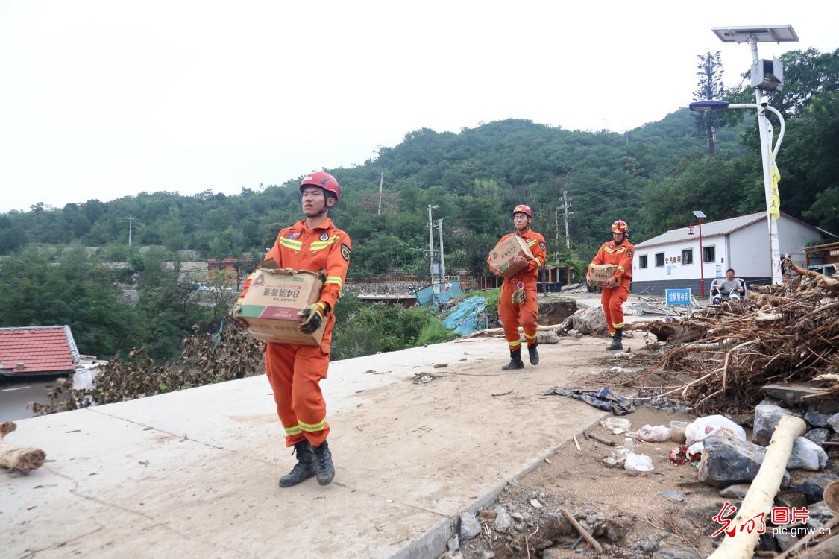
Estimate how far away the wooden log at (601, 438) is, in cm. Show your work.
Edge pixels: (583, 433), (615, 445)
Actual size ~ 22.9 cm
Size in the image = sqrt((615 - 583)**2 + (445 - 433)**2) = 34 px
Focal length ~ 490 px
Distance from the camera = focal length * actual size / size in the image = 490 * 22.9 / 34 = 330.0 cm
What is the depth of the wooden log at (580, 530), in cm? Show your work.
Edge pixels: (561, 508), (603, 554)
Actual size ~ 28.0 cm
Size in the image = sqrt((603 - 561)**2 + (554 - 508)**2) = 62 px
Distance from the camera = focal length * actual size / size in the image = 490 * 28.0 / 62 = 221.3 cm
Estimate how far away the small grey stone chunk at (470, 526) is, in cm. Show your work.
Edge pixels: (466, 511), (466, 540)
Actual size ~ 12.9 cm
Size in the image = 540 - 511 = 29 px
Distance from the camera = focal length * actual size / size in the image = 490 * 12.9 / 29 = 218.0 cm
